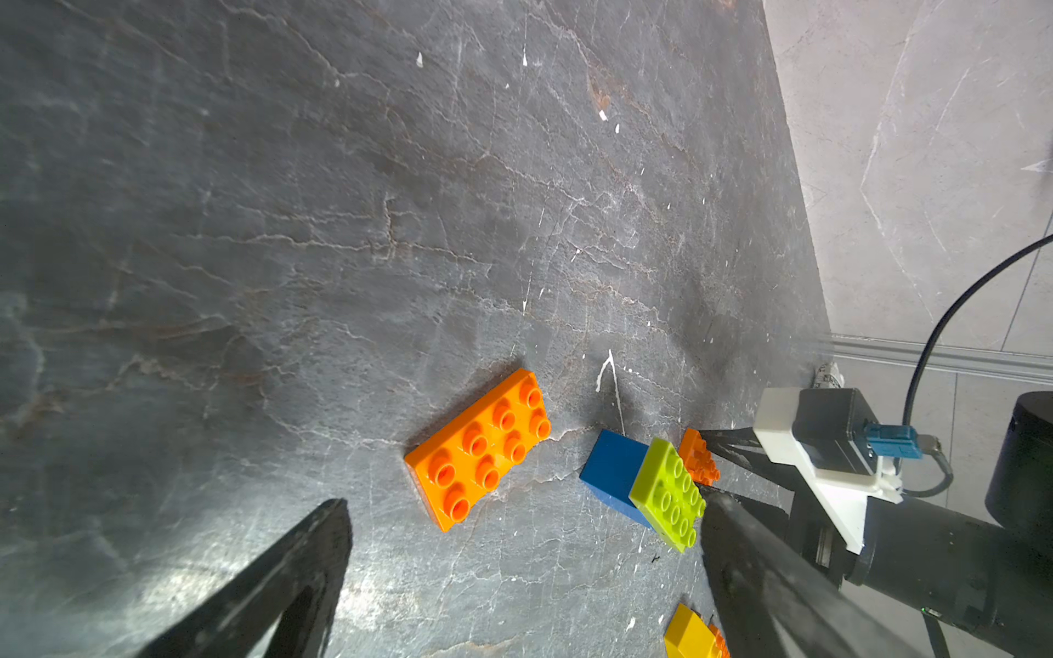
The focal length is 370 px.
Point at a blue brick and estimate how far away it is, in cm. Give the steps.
Position in the image: (612, 470)
Opposite edges: (613, 507), (645, 444)
Apparent size = √((645 - 613)² + (507 - 444)²) = 71 px
Physical size ≈ 3.7 cm
Distance from the camera = focal length · physical size / apparent size = 370 · 3.7 / 71 = 19.3 cm
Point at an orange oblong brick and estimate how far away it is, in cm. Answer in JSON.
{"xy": [478, 451], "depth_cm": 14.9}
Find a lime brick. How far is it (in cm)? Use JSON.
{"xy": [667, 492], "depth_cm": 18.3}
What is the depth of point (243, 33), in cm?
9.9
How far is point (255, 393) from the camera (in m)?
0.106
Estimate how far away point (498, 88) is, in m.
0.155
